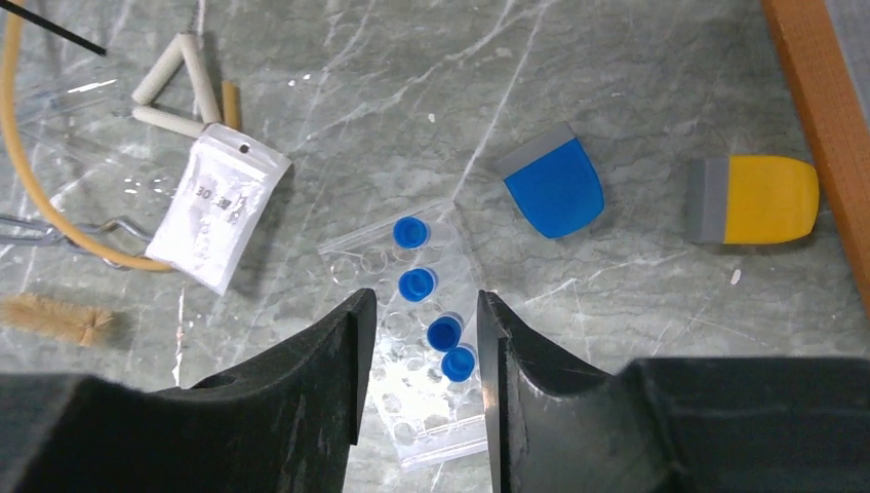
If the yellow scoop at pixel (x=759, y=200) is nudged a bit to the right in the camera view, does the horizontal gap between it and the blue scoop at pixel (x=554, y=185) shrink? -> No
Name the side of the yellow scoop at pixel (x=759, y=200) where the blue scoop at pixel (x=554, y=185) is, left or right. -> Left
